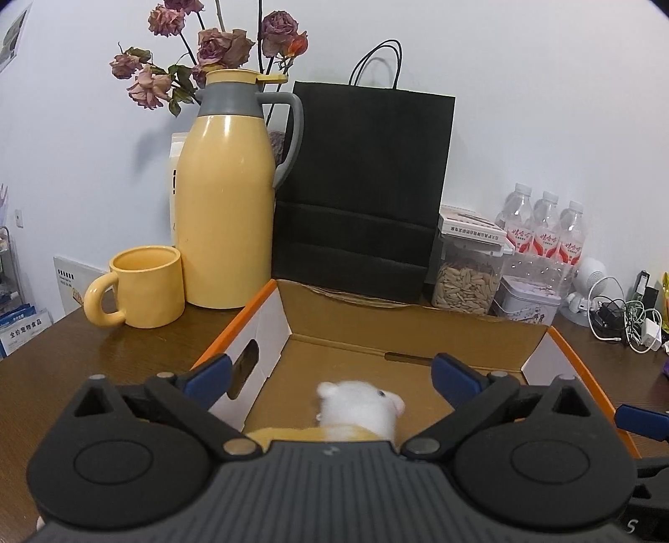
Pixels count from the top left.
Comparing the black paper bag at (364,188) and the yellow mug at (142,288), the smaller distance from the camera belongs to the yellow mug.
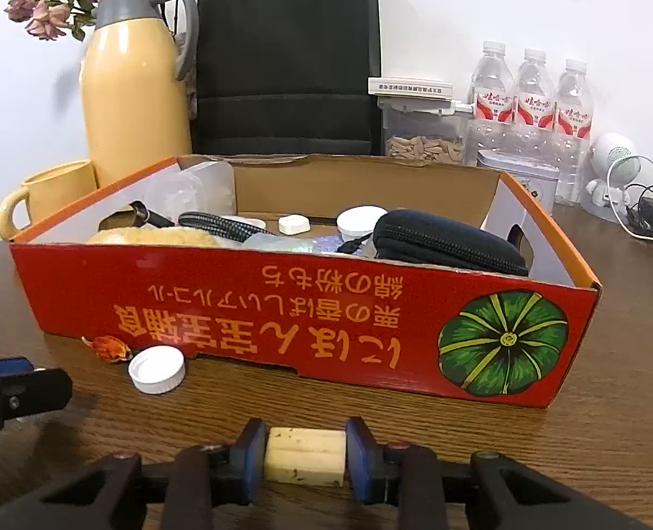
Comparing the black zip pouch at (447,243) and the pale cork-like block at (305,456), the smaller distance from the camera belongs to the pale cork-like block.
